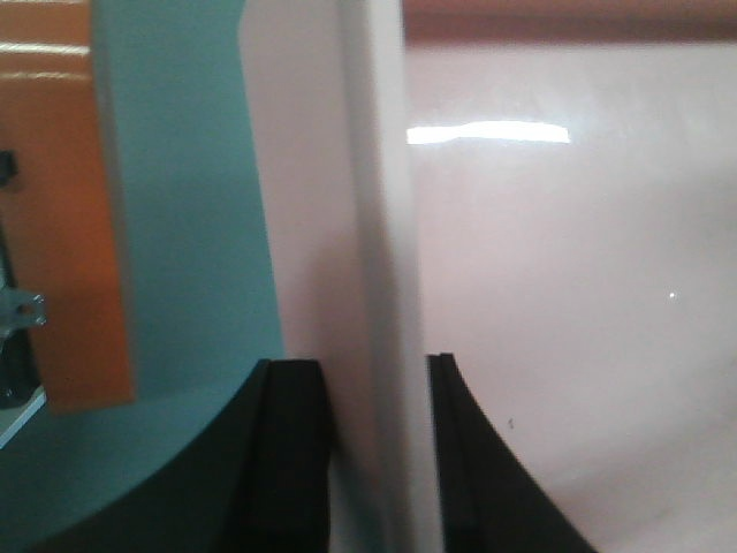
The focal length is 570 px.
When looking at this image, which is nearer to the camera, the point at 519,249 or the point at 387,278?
the point at 387,278

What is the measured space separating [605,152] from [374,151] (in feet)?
0.524

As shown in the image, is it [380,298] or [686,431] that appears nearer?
[380,298]

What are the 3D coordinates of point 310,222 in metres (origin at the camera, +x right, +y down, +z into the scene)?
(-0.009, -0.006, 0.109)

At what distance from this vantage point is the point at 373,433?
8.2 centimetres

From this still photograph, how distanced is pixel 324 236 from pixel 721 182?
0.202m

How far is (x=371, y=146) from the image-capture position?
77 mm

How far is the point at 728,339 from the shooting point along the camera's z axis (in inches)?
8.93

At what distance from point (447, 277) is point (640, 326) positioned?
0.080m

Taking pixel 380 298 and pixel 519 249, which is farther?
pixel 519 249

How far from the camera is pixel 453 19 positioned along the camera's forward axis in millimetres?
194

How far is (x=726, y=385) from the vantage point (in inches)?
8.88

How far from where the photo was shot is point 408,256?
78 millimetres

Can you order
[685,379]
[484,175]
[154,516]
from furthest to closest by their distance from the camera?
[685,379] → [484,175] → [154,516]

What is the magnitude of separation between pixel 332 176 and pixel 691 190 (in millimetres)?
189

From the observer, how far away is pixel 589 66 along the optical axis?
20.8 centimetres

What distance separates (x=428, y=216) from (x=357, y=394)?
0.110m

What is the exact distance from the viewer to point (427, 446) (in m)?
0.074

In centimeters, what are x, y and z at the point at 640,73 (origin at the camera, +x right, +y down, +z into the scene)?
(10.8, -6.8, 21.7)

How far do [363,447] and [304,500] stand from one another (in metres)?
0.016

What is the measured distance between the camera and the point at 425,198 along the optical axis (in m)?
0.189

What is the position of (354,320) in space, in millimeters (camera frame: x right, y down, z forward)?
(0, 11, 88)

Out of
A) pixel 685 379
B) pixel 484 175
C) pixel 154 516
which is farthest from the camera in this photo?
pixel 685 379
